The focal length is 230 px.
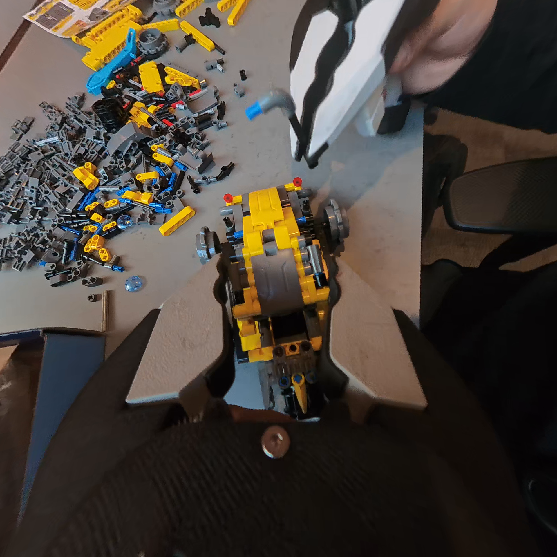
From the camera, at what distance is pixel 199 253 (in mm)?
198

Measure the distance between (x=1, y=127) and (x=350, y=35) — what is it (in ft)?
1.442

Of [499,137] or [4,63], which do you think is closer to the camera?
[4,63]

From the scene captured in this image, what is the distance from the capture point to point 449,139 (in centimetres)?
52.2

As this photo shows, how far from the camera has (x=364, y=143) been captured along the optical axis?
24.9 centimetres

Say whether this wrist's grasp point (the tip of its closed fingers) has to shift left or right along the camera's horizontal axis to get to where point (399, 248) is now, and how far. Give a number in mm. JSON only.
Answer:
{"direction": "right", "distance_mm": 111}

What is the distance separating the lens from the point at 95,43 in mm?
307

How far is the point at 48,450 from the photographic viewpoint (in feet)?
0.170

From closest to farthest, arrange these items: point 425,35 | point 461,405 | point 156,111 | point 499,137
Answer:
point 461,405 → point 425,35 → point 156,111 → point 499,137

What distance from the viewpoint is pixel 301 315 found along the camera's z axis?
152 millimetres

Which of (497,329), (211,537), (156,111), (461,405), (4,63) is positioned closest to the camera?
(211,537)

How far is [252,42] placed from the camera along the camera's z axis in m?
0.307

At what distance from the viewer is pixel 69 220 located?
0.814 feet

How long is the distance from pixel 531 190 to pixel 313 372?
0.317 metres

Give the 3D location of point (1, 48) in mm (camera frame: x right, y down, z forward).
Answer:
(-422, -351, 356)

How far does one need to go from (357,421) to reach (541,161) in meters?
0.370

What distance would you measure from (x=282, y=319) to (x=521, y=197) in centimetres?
30.1

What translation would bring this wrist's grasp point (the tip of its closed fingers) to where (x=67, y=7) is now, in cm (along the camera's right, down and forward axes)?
(-33.2, -41.1, 21.6)

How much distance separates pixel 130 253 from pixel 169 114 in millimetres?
178

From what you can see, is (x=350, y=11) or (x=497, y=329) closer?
(x=350, y=11)

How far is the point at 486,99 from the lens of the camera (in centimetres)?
23.3

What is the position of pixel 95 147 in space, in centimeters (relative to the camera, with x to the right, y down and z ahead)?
(-21.3, -15.3, 27.2)

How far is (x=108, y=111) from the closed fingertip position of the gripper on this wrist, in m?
0.278

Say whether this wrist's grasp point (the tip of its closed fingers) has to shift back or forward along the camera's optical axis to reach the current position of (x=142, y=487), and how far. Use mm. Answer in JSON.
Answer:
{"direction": "back", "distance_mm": 109}

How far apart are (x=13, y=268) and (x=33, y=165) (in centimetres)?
12.1

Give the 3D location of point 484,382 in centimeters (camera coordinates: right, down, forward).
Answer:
(16.6, 8.3, 18.7)
